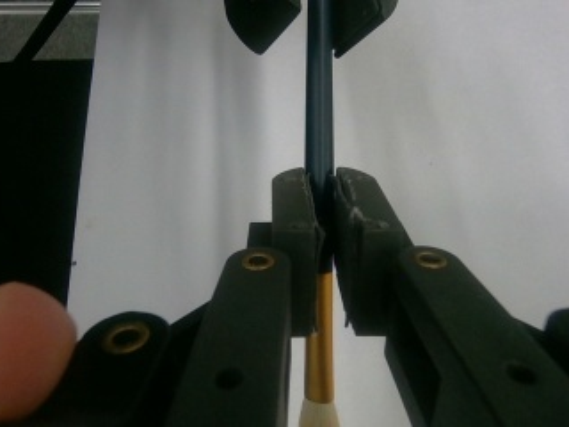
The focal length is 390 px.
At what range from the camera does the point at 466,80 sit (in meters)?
0.250

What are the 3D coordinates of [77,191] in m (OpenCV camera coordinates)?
(-0.117, -0.013, 0.220)

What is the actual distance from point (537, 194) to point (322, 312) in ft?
0.604

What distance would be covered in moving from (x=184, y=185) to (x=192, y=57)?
0.091m

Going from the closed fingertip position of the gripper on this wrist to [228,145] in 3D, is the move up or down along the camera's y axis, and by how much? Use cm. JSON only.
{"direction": "up", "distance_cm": 4.5}

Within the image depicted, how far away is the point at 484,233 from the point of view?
0.206 m

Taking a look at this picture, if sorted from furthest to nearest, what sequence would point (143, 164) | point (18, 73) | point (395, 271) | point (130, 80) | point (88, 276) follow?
point (18, 73), point (130, 80), point (143, 164), point (88, 276), point (395, 271)

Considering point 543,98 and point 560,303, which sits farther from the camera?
point 543,98

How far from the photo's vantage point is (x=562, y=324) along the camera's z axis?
0.059m

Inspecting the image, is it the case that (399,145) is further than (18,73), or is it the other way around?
(18,73)

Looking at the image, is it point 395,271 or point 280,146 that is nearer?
point 395,271

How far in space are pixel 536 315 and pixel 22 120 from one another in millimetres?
313

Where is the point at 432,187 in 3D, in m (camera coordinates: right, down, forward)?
(0.084, -0.015, 0.216)

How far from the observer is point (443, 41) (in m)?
0.263

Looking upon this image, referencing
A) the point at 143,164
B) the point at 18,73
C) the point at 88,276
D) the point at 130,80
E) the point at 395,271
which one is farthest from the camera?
the point at 18,73

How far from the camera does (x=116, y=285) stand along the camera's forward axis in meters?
0.183

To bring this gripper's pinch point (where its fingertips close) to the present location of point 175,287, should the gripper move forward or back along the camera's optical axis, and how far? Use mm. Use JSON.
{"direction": "forward", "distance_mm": 72}

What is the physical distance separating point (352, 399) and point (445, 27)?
0.818 ft

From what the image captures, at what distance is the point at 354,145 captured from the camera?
22.4 cm

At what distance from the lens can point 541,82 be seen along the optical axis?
25.3 centimetres

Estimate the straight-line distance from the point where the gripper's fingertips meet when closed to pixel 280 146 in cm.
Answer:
11.8

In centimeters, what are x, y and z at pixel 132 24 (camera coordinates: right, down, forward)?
(-9.9, -12.3, 25.2)

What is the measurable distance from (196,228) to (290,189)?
0.111 meters

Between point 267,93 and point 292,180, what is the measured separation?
0.492 feet

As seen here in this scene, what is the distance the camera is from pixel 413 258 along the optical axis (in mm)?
74

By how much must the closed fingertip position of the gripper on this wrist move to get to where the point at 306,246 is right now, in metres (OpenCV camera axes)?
(-0.007, 0.000, -0.032)

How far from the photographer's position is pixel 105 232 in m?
0.193
